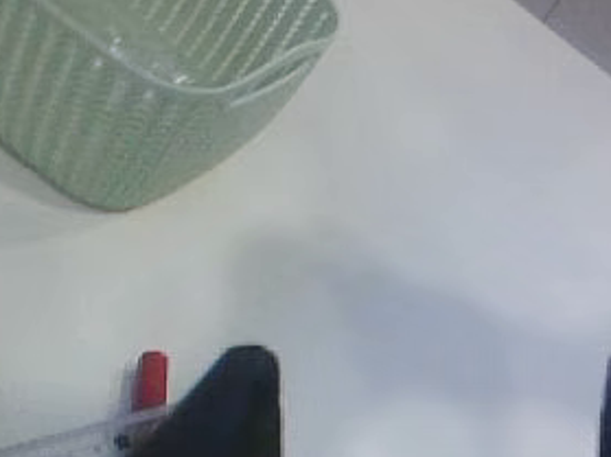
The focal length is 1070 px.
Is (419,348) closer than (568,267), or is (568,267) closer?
(419,348)

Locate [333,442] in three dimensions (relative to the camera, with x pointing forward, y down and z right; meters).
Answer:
(0.473, 0.091, 0.013)

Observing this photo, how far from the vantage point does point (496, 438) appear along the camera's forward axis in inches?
20.26

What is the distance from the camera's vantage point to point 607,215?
0.69 metres

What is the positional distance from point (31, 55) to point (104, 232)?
0.09 m

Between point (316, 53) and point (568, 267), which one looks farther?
point (568, 267)

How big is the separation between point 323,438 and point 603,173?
34.1 cm

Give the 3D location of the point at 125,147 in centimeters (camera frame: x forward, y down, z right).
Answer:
(47.0, -3.5, -7.6)

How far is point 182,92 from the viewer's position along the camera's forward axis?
440 mm

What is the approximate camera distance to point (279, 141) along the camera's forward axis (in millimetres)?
598

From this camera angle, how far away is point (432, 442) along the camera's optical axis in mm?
497

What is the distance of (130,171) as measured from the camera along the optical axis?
485 millimetres

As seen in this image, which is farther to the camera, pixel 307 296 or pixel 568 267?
pixel 568 267

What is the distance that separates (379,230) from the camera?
58.1cm

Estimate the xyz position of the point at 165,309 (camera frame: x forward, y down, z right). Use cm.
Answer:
(48.5, 3.5, -6.0)

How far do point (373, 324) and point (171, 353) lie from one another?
10.7cm

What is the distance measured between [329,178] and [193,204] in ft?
0.30

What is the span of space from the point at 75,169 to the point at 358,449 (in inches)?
6.85

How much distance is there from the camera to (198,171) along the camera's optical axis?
1.729 ft

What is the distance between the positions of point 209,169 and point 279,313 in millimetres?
91

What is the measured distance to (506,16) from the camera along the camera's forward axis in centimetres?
82.2
